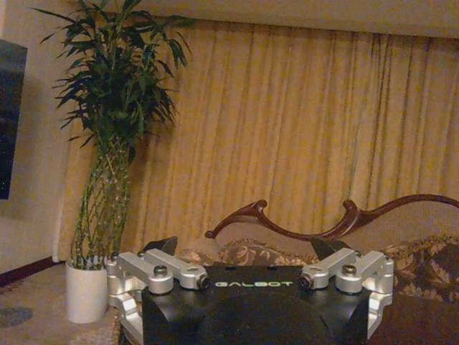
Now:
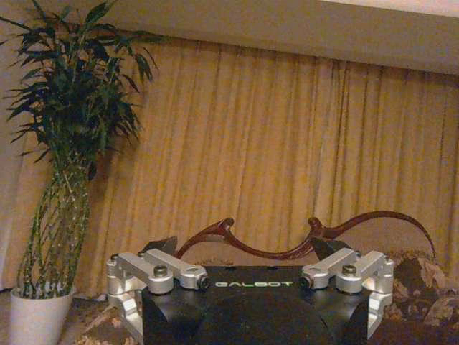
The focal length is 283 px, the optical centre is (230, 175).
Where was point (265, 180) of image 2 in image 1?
[298, 162]
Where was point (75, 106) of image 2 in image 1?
[115, 93]
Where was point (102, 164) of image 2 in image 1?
[140, 148]
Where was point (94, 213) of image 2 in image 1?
[134, 193]
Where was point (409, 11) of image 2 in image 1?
out of view
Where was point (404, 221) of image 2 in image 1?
[447, 205]
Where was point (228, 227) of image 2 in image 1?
[261, 209]
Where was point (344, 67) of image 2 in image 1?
[386, 42]
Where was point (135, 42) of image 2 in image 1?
[169, 28]
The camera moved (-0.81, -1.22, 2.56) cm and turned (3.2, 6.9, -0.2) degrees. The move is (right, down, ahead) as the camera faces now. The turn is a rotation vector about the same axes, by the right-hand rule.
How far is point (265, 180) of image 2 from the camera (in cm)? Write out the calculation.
Match in image 1: (298, 162)
Lens distortion: small
With the camera's turn undone = (298, 162) rotated by (-3.2, -6.9, 0.2) degrees = (263, 178)
Parallax in x = 263 − 265 = -2 px, too small to triangulate
Depth ≈ 239.0 cm
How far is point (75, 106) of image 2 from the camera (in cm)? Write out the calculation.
Match in image 1: (115, 93)
Lens distortion: small
With the camera's turn undone = (115, 93) rotated by (-3.2, -6.9, 0.2) degrees = (75, 105)
Parallax in y = 105 − 106 = -1 px, too small to triangulate
Depth ≈ 163.8 cm
